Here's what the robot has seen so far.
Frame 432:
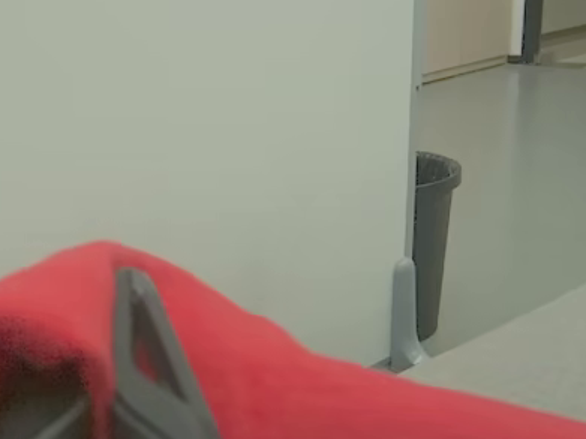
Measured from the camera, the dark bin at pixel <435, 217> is 134.3 centimeters away.
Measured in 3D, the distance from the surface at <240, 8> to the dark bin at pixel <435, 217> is 59.8 centimeters.
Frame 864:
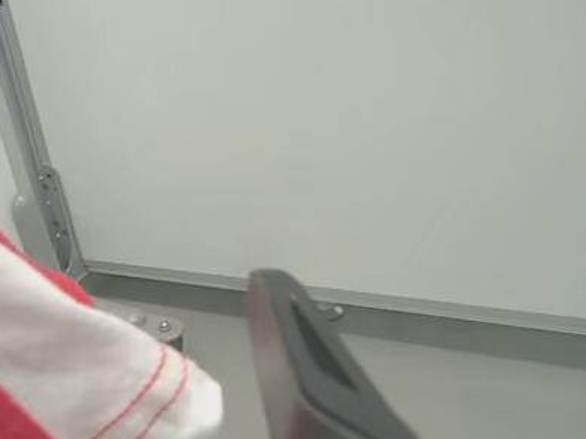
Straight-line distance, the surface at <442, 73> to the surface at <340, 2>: 12.3 centimeters.
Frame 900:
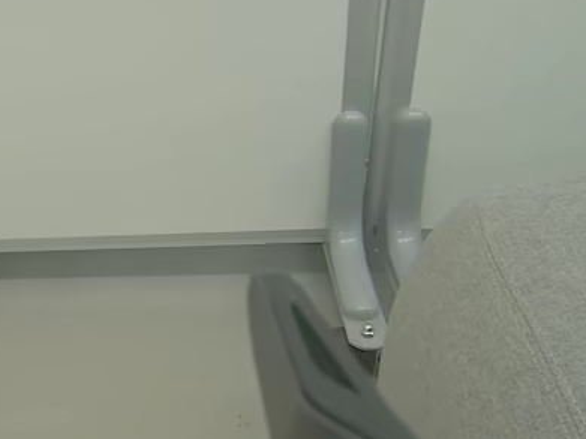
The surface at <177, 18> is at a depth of 80.0 centimeters.
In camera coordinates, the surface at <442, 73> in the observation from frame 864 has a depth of 79.5 centimeters.
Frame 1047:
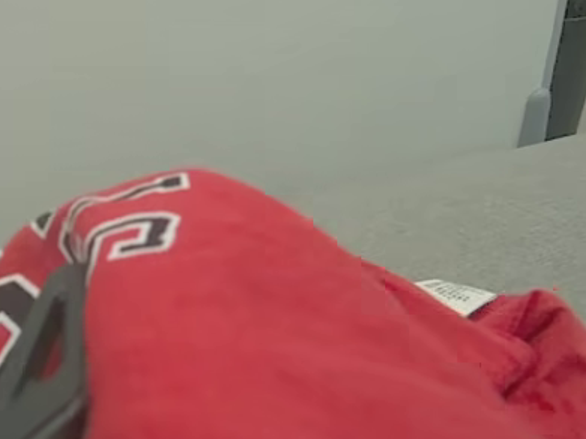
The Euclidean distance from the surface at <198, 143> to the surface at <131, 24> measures 17.9 centimeters.
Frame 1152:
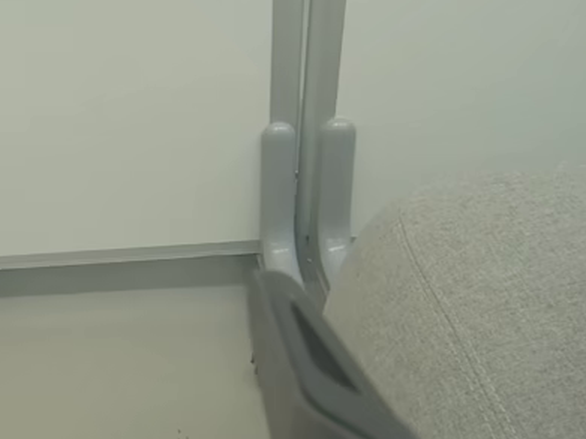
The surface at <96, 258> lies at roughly 91.7 centimeters from the camera.
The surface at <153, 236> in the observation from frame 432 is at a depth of 86.0 centimeters.
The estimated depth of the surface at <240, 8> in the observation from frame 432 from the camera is 87.8 centimeters.
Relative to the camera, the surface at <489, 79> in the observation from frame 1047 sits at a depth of 117.2 centimeters.
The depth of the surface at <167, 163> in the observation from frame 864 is 95.8 centimeters.
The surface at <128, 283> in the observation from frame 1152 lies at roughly 97.2 centimeters from the camera.
